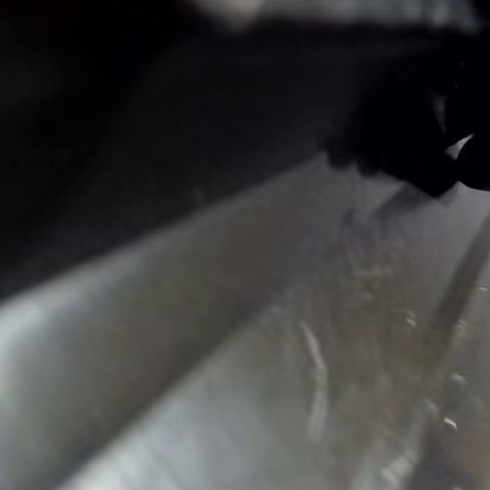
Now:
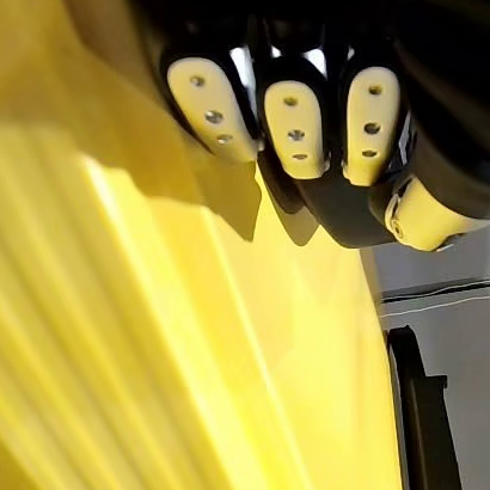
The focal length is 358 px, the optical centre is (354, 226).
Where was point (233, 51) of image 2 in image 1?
moved
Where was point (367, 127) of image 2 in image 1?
moved
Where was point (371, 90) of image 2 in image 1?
moved
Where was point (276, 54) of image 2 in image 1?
moved
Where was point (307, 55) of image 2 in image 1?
moved
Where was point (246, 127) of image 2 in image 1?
moved
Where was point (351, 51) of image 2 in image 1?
moved
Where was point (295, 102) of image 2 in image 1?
moved
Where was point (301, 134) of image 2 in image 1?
moved
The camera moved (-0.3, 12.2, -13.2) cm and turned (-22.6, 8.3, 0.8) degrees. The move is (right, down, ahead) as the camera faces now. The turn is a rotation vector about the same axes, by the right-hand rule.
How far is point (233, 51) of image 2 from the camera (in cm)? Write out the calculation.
Match in image 1: it moved, so can't triangulate
Estimated depth ≈ 7.8 cm
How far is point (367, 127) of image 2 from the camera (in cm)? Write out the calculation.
Match in image 1: it moved, so can't triangulate
Estimated depth ≈ 8.8 cm
